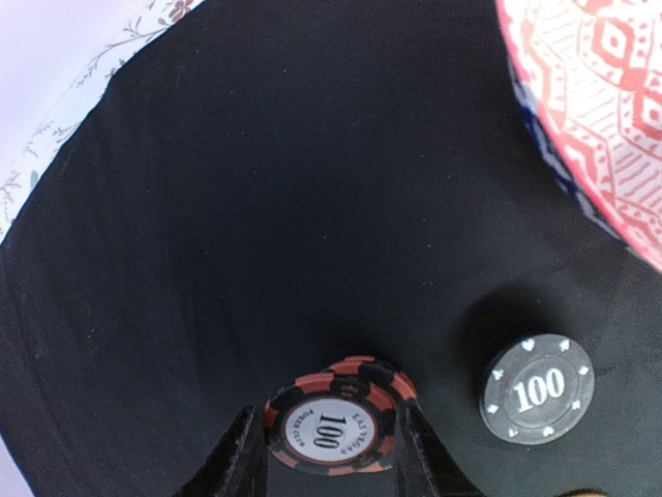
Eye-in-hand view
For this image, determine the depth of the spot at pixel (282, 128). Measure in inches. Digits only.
5.1
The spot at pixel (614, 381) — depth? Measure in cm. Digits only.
9.5
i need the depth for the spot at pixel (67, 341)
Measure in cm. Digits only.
16.3
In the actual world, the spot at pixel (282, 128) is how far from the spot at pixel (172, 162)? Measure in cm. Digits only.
5.4
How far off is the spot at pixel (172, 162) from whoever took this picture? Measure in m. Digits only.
0.142
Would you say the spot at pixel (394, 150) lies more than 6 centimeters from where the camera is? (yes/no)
Yes
